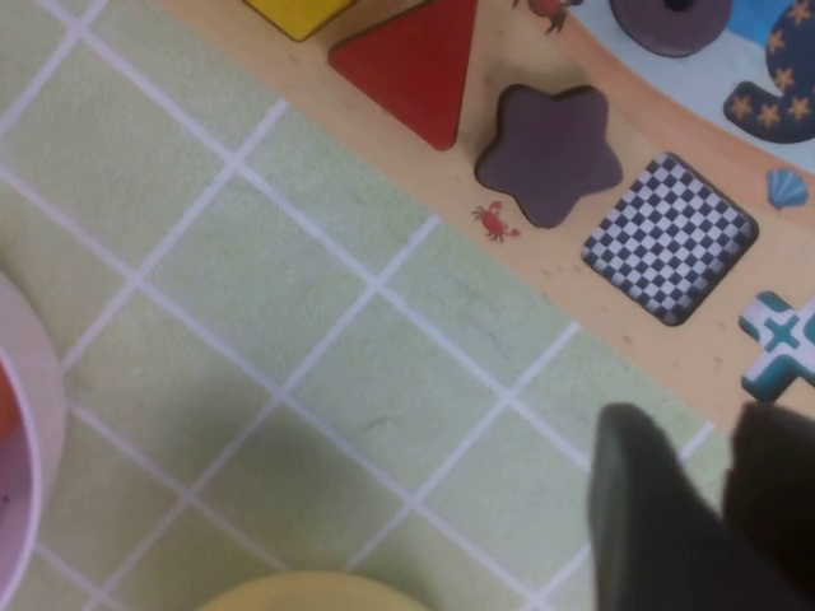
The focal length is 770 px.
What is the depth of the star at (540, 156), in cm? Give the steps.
Actual size ≈ 3.7 cm
Endpoints: (479, 155), (617, 158)
Size in the image = √((617 - 479)² + (158 - 155)²) = 138 px
Distance = focal length · actual size / size in the image = 770 · 3.7 / 138 = 20.6 cm
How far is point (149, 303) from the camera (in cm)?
21.5
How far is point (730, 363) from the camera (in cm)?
21.9
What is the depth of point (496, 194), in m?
0.209
